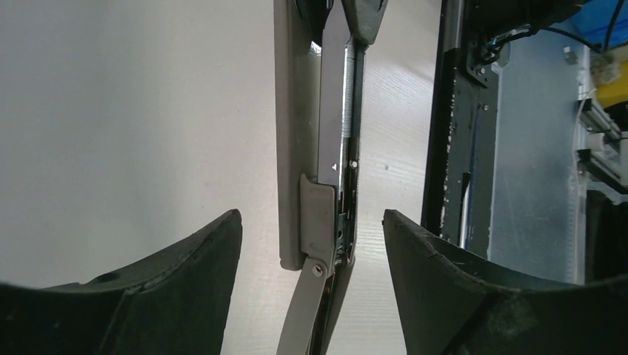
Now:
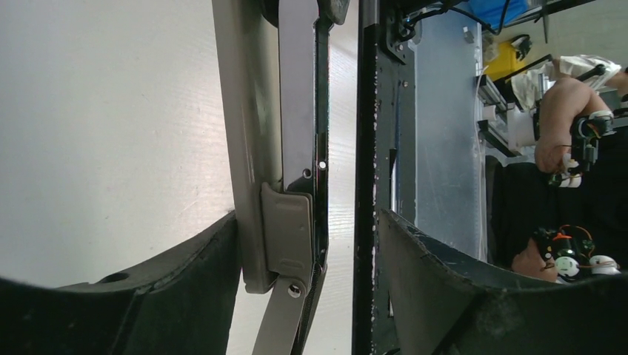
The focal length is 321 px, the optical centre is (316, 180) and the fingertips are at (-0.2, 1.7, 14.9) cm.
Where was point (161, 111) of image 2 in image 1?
[252, 125]
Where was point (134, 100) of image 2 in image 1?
[232, 115]
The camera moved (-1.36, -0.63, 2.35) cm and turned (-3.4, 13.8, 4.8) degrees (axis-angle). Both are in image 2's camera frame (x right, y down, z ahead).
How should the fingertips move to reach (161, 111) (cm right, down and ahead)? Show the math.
Match in image 1: (252, 125)
Lens distortion: small
Corrected for the turn = (252, 125) rotated by (3.4, -13.8, -4.8) degrees = (159, 109)
Disparity in x = 159 − 161 = -2 px, too small to triangulate
Depth ≈ 21.3 cm
Right of the camera = (x − centre x) × depth ÷ focal length = (161 − 316) × 21.3 ÷ 321 = -10.3 cm
Down from the camera = (y − centre y) × depth ÷ focal length = (111 − 180) × 21.3 ÷ 321 = -4.6 cm
Offset = (right, down, depth) − fingertips = (-10.3, -4.6, 21.3) − (-0.2, 1.7, 14.9) = (-10.1, -6.3, 6.4) cm
Between the fingers? no
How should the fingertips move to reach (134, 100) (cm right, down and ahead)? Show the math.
Match in image 1: (232, 115)
Lens distortion: small
Corrected for the turn = (232, 115) rotated by (3.4, -13.8, -4.8) degrees = (133, 99)
Disparity in x = 133 − 134 = -1 px, too small to triangulate
Depth ≈ 20.0 cm
Right of the camera ≈ -11.5 cm
Down from the camera ≈ -5.1 cm
Offset = (right, down, depth) − fingertips = (-11.5, -5.1, 20.0) − (-0.2, 1.7, 14.9) = (-11.3, -6.8, 5.1) cm
Between the fingers? no
